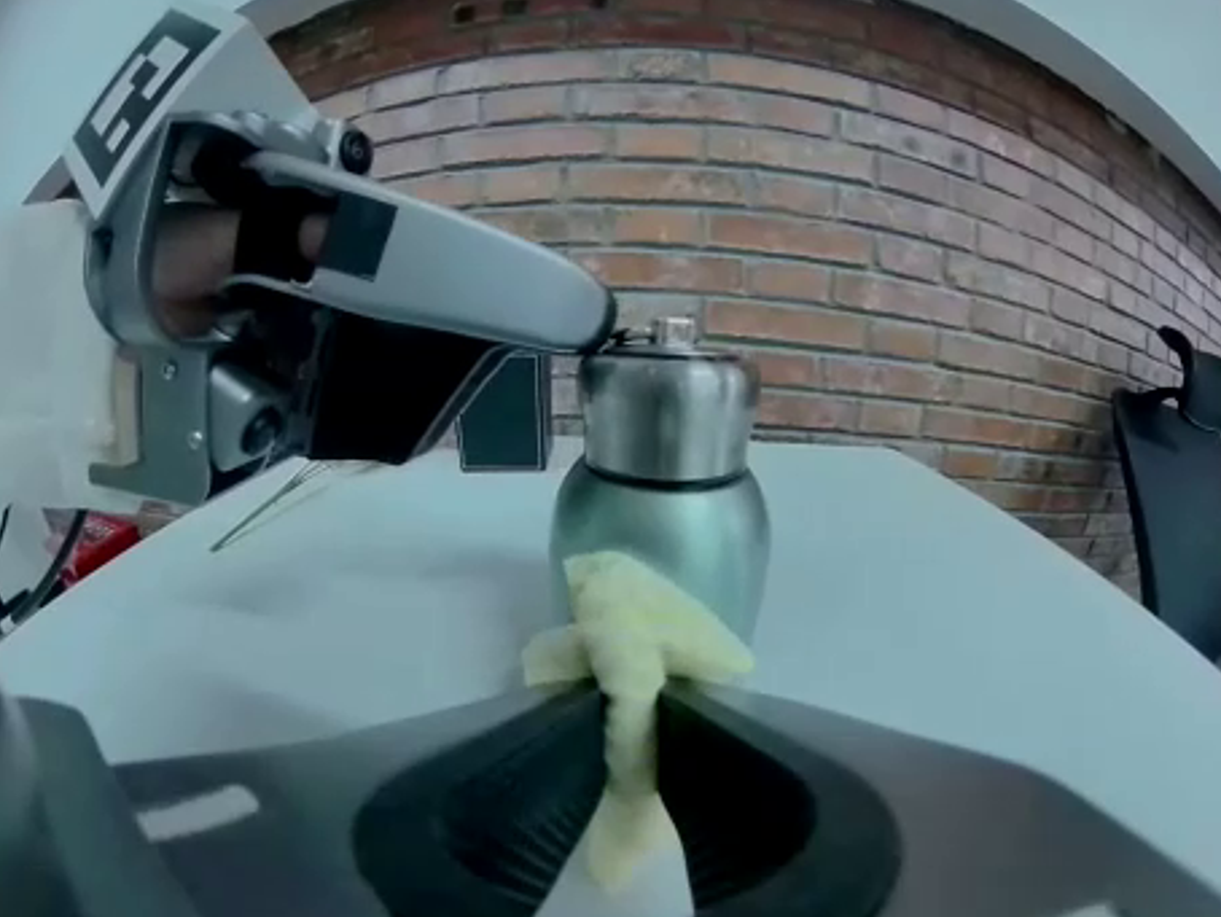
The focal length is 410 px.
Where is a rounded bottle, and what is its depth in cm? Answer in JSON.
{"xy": [673, 498], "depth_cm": 10.5}
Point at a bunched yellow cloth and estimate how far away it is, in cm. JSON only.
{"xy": [633, 649], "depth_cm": 8.3}
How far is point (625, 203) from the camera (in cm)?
47.7
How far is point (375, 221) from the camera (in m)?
0.08
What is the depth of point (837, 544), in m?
0.29
